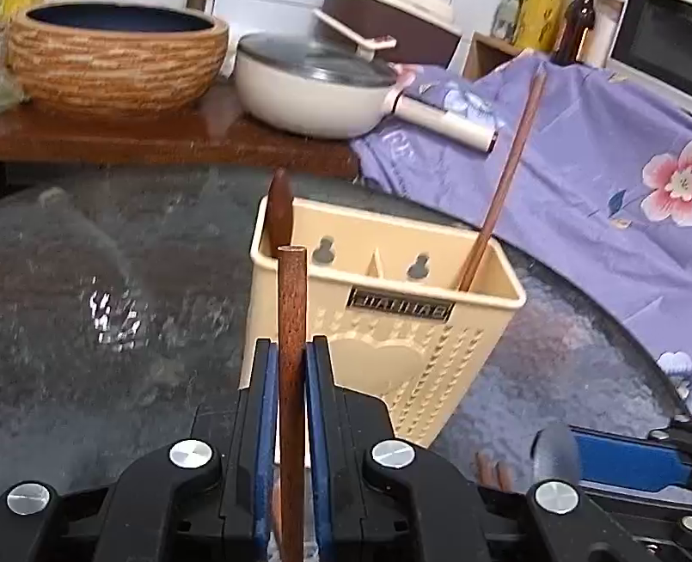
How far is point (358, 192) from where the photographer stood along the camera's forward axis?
2.388 feet

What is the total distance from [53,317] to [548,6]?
4.078 ft

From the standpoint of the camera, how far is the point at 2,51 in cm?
69.3

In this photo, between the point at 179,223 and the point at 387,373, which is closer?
the point at 387,373

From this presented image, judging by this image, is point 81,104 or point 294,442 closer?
point 294,442

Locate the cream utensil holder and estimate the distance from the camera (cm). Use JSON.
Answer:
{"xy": [434, 326], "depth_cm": 27.0}

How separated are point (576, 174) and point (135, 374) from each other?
2.743ft

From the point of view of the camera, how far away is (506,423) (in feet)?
1.361

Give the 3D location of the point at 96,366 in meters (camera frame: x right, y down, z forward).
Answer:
(-0.182, 0.068, 0.357)

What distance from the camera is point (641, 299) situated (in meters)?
0.724

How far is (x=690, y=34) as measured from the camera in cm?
81.0

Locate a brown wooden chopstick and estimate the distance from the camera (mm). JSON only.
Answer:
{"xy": [292, 412], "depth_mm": 121}

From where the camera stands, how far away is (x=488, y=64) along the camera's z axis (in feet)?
4.201

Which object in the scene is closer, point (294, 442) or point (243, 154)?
point (294, 442)

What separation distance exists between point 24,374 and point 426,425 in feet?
0.921

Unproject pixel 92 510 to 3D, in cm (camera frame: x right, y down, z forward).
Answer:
(-4.0, 3.9, 7.4)

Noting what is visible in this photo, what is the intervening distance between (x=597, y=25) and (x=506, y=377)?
96.0 cm

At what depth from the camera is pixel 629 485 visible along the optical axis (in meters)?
0.160

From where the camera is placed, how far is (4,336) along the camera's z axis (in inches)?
13.66
